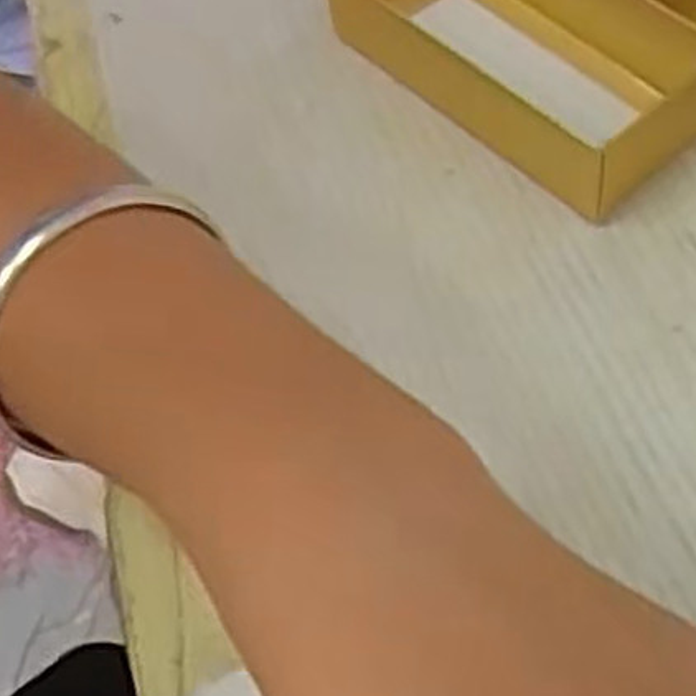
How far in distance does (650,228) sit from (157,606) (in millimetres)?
155

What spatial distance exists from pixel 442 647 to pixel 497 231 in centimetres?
16.1

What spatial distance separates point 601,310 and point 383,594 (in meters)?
0.140

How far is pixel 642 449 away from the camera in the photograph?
276 mm

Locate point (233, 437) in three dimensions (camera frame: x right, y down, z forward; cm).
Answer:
(-1.7, 1.3, 18.7)

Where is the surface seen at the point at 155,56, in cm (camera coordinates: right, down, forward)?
(-6.2, -9.4, 37.3)

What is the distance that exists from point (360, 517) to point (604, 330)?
0.130m

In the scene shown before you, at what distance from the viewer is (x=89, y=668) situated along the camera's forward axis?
0.493 meters

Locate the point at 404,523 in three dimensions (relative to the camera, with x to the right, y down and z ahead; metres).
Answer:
(0.009, 0.027, 0.184)

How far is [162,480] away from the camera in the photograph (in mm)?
195

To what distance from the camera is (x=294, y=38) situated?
0.362 m

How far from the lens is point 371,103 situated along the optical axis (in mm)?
346

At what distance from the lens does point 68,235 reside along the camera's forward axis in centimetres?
21.8

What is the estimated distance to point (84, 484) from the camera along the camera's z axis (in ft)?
3.352

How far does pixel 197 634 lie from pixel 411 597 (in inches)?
3.80

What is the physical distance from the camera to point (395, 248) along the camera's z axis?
318 mm

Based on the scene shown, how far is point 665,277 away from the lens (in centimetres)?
29.7
